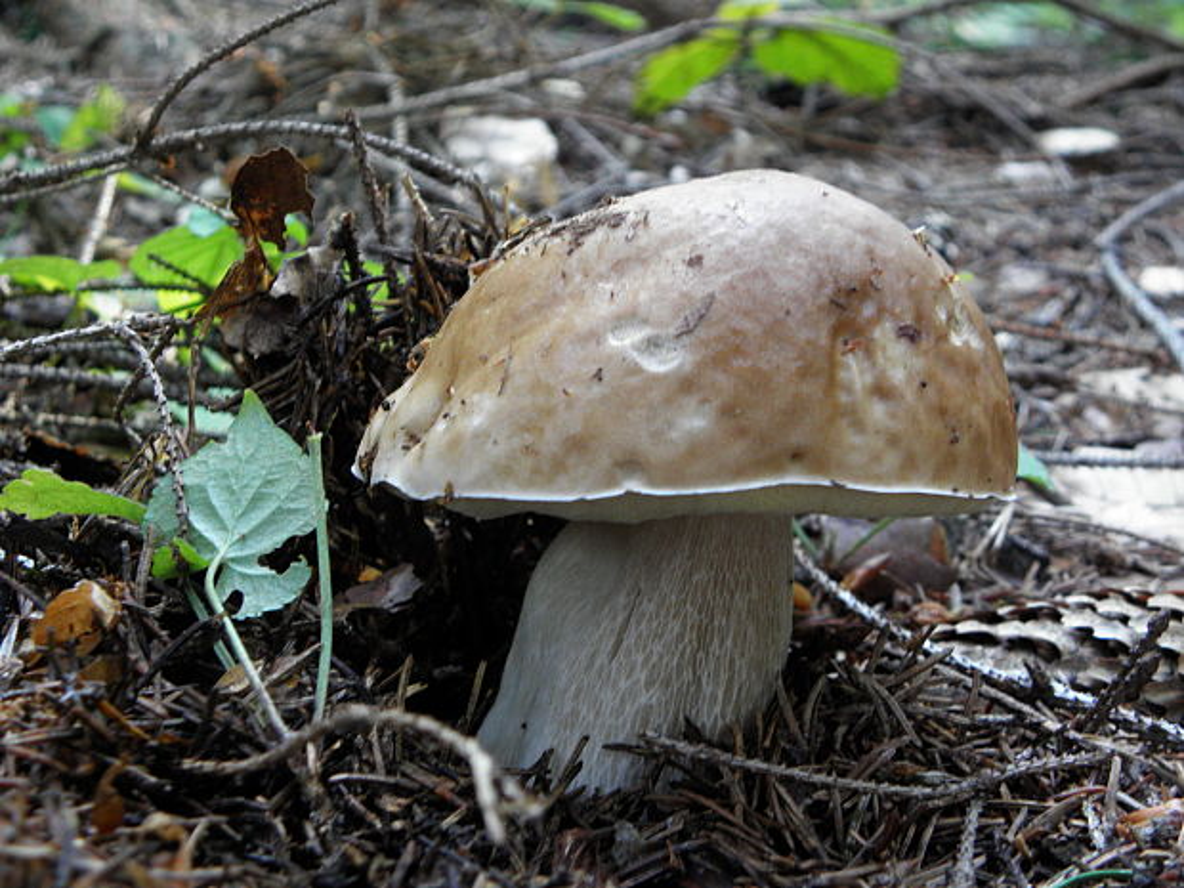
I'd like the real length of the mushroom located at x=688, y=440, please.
4.4 inches
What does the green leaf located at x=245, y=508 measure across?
1.3 inches
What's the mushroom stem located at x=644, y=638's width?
1.9 inches
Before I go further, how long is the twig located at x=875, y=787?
3.2 inches
